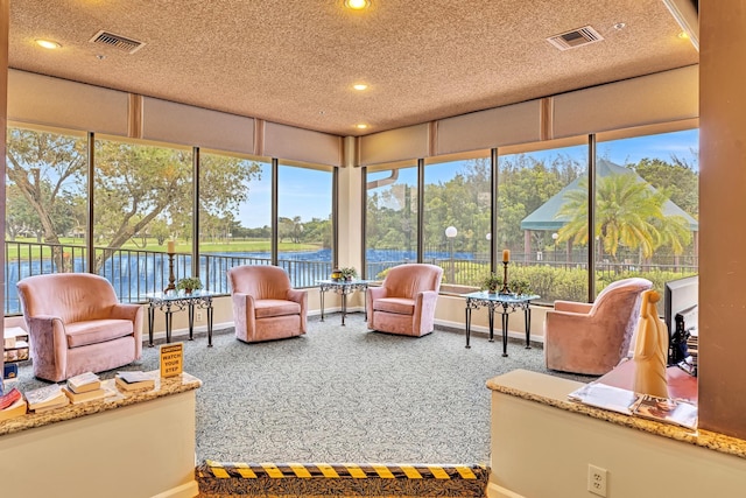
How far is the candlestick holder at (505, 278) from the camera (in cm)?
517.2
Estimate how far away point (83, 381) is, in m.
1.93
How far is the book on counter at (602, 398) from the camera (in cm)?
188.8
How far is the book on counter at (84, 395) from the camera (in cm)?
189.4
